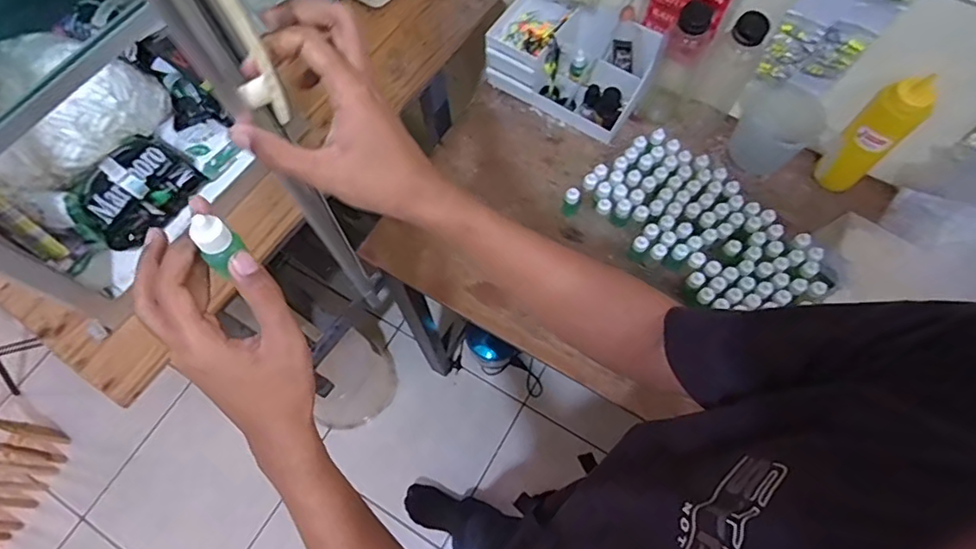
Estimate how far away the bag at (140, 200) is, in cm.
66.9
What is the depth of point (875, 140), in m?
0.733
